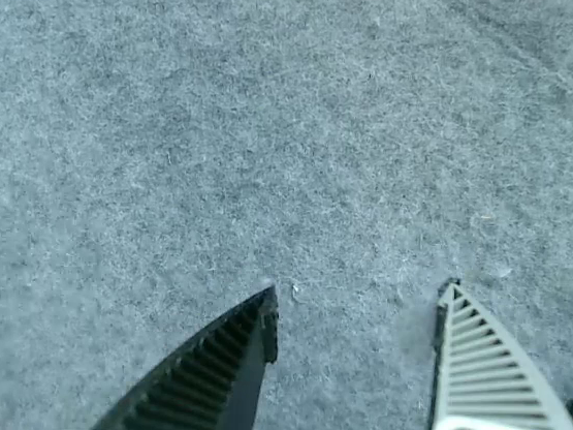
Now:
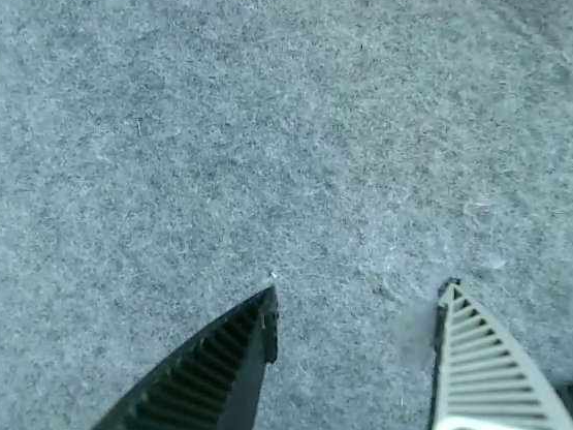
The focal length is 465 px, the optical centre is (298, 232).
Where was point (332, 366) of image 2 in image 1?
[353, 372]
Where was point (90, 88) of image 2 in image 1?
[124, 123]
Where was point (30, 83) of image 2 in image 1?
[70, 120]
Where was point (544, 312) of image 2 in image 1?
[551, 317]
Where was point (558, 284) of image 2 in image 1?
[562, 290]
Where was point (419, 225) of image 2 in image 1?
[429, 238]
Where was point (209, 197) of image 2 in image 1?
[234, 218]
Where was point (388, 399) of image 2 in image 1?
[406, 402]
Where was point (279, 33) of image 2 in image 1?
[294, 67]
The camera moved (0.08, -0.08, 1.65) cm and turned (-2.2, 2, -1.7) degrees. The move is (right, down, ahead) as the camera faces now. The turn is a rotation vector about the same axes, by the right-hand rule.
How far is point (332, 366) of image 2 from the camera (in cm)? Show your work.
Same point in image 1: (353, 372)
Lens distortion: small
Without the rotation = (353, 372) rotated by (2.2, -2, 1.7) degrees = (332, 354)
Parallax in y = 354 - 366 = -12 px
Pixels from centre = 354 - 232 = 122 px
Depth = (focal length * move down - pixels from centre * move ahead) / parallax = (465 * (-0.08) - 122 * 1.65) / (-12) = (-37.2 - 201.3) / (-12) = -238.5 / (-12) = 19.9 cm
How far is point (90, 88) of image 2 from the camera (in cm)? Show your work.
Same point in image 1: (124, 123)
Lens distortion: small
Without the rotation = (124, 123) rotated by (2.2, -2, 1.7) degrees = (107, 97)
Parallax in x = 107 - 90 = 17 px
Pixels from centre = 107 - 298 = -191 px
Depth = (focal length * move right - pixels from centre * move ahead) / parallax = (465 * 0.08 - (-191) * 1.65) / 17 = (37.2 - (-315.15)) / 17 = 352.35 / 17 = 20.7 cm
